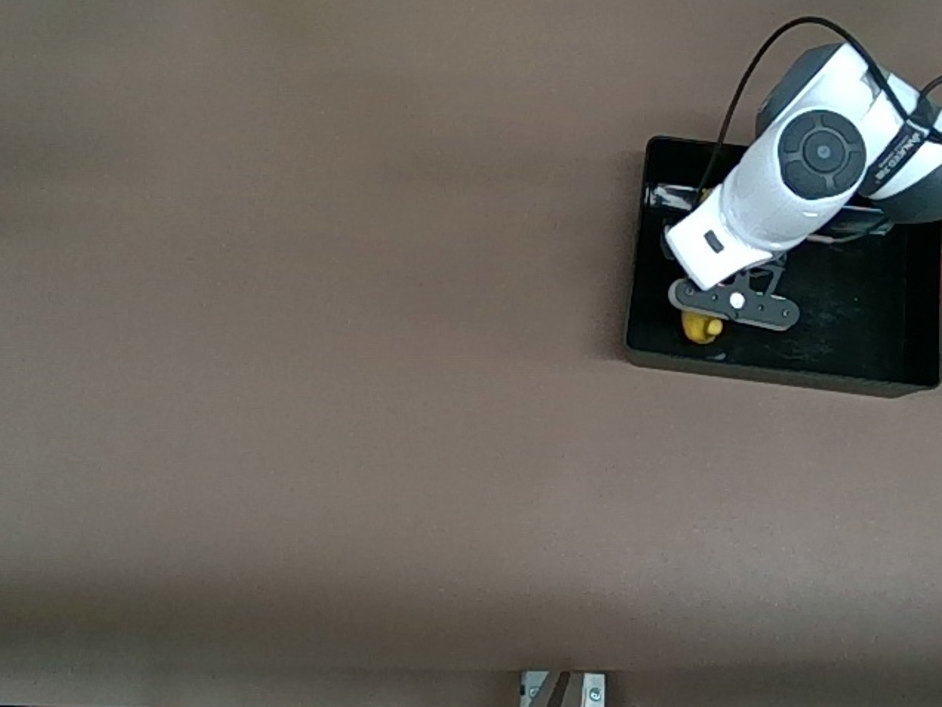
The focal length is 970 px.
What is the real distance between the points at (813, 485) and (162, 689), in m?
0.694
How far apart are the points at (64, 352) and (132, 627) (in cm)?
31.0
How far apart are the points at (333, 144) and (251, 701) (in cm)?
61.3
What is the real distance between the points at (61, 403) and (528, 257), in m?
0.535
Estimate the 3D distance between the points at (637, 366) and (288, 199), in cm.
45.4
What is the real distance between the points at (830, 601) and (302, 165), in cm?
76.3
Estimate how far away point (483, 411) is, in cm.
105.4
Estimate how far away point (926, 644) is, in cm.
97.7
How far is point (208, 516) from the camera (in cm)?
102.0
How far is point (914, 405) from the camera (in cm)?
105.5
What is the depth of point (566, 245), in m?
1.119
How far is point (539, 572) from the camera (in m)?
1.003
